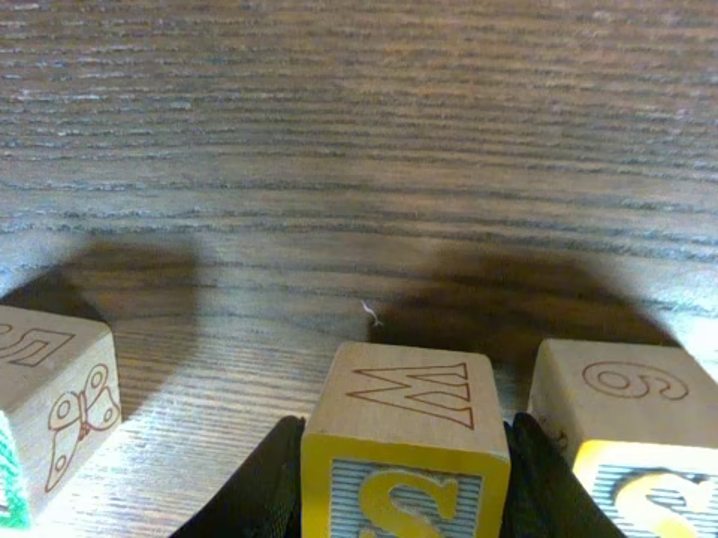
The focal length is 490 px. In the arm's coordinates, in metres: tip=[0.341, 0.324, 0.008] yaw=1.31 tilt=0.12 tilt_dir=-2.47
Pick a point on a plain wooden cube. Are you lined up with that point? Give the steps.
Plain wooden cube: at (404, 453)
Where the gripper would land: (377, 445)
Error right in the image ≈ 0.005 m
Error up in the image ≈ 0.015 m
Image right, in the arm's axes = (cos(yaw), sin(yaw)) = (cos(1.31), sin(1.31)) = (0.258, 0.966)
Image up, in the arm's axes = (-sin(yaw), cos(yaw)) = (-0.966, 0.258)
Move = error right × image right + error up × image up = 0.005 × (0.258, 0.966) + 0.015 × (-0.966, 0.258) = (-0.013, 0.009) m
Goal = tip + move = (0.341, 0.324) + (-0.013, 0.009) = (0.328, 0.333) m
Length of the move = √((-0.013)² + 0.009²) = 0.016 m
Lined up (within 0.02 m)? 0.016 < 0.02, so yes
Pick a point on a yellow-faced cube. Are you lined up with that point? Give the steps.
Yellow-faced cube: at (673, 461)
Where the gripper would land: (377, 445)
Error right in the image ≈ 0.046 m
Error up in the image ≈ 0.012 m, after correcting for the viewing angle (in raw pixels, the point is below the landing spot)
Image right, in the arm's axes = (cos(yaw), sin(yaw)) = (cos(1.31), sin(1.31)) = (0.258, 0.966)
Image up, in the arm's axes = (-sin(yaw), cos(yaw)) = (-0.966, 0.258)
Move = error right × image right + error up × image up = 0.046 × (0.258, 0.966) + 0.012 × (-0.966, 0.258) = (0.000, 0.048) m
Goal = tip + move = (0.341, 0.324) + (0.000, 0.048) = (0.341, 0.372) m
Length of the move = √(0.000² + 0.048²) = 0.048 m
Lined up (within 0.02 m)? 0.048 ≥ 0.02, so no
